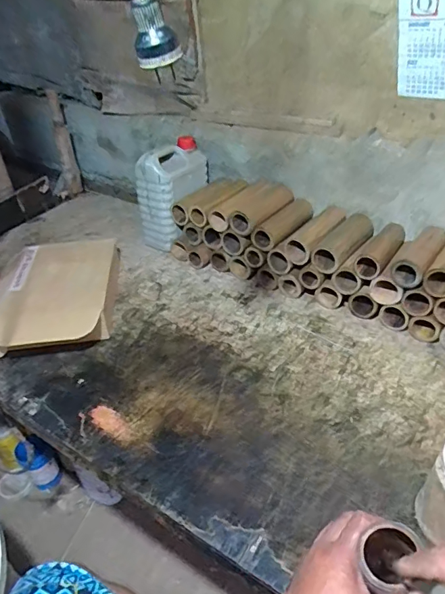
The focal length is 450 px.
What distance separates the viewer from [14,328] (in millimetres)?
839

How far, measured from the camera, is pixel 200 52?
3.473 feet

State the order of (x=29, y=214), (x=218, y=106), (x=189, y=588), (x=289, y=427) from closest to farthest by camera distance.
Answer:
1. (x=289, y=427)
2. (x=189, y=588)
3. (x=218, y=106)
4. (x=29, y=214)

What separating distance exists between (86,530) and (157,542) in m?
0.187

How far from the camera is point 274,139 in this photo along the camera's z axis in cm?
102.7

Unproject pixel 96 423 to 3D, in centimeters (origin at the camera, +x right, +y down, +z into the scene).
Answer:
(-20.0, 20.1, 71.8)

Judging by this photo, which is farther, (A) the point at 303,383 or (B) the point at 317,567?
(A) the point at 303,383

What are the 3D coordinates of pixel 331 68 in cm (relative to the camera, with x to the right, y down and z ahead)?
(21.8, -45.8, 91.0)

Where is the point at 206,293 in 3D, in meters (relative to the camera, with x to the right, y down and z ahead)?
(-0.034, -0.008, 0.979)

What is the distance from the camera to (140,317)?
0.928 meters

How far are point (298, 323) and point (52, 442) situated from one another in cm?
48.5

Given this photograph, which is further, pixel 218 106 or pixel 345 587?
pixel 218 106

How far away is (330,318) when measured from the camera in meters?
0.895

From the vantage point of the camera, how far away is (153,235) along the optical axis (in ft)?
3.669

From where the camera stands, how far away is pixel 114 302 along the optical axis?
97.2 cm

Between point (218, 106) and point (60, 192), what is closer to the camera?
point (218, 106)

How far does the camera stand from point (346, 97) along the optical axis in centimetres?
93.6

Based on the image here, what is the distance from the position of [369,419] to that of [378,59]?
0.644 metres

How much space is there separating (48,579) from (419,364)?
0.643 meters

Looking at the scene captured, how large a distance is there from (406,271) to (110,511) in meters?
0.913

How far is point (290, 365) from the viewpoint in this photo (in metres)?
0.797

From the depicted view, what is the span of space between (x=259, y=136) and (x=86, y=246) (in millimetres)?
471

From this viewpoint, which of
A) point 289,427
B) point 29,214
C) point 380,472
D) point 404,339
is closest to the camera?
point 380,472
